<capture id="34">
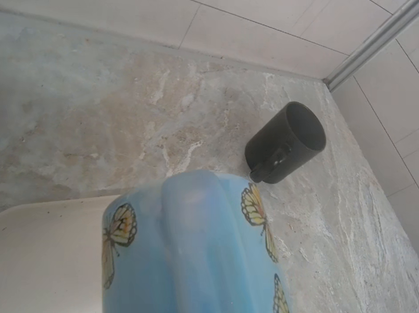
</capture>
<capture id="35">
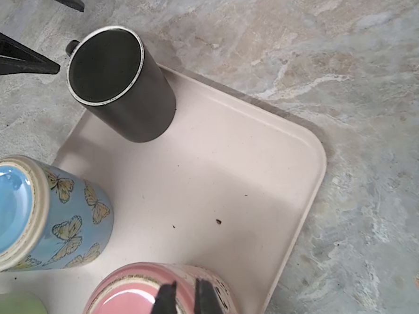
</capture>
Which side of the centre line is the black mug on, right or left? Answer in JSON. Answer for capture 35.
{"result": "left"}
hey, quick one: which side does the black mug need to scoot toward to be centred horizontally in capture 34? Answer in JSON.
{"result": "left"}
